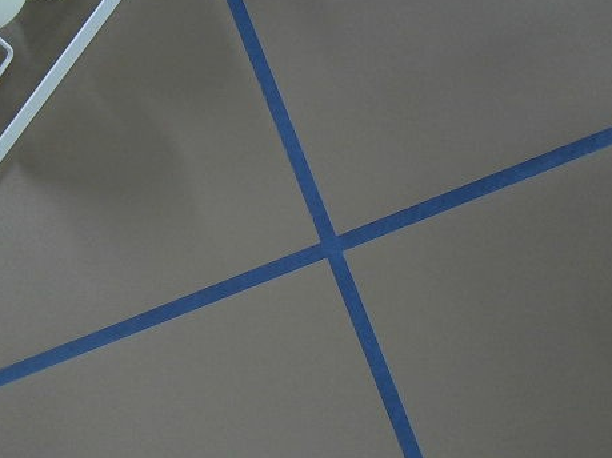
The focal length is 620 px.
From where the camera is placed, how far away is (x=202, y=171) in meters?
0.39

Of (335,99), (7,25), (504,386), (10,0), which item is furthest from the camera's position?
(7,25)

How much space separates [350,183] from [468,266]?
3.40 inches

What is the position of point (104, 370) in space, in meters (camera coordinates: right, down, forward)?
(-0.125, 0.088, 0.388)

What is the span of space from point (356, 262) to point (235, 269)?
7.5 cm

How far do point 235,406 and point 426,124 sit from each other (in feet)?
0.68

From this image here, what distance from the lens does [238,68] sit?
0.39 metres

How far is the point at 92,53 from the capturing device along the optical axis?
405 millimetres

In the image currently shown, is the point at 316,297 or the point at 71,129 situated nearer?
the point at 316,297

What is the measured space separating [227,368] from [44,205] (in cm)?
15.8

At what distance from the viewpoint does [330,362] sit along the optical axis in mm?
371

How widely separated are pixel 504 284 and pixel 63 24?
32.5 cm

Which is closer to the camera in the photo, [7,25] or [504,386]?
[504,386]

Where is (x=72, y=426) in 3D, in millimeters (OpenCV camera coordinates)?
(-145, 123, 388)

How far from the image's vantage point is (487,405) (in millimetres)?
357

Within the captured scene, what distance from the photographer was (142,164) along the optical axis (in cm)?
39.5

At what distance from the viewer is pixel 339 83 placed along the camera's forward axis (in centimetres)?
38.3

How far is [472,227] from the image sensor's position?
366 mm

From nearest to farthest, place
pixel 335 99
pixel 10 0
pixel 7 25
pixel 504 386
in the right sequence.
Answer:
pixel 10 0 < pixel 504 386 < pixel 335 99 < pixel 7 25

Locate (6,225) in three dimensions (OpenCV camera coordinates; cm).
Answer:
(-19.4, -0.2, 40.4)

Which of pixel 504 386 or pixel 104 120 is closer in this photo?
pixel 504 386

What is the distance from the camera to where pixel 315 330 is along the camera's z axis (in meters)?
0.37

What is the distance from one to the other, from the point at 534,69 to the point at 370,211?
129 mm
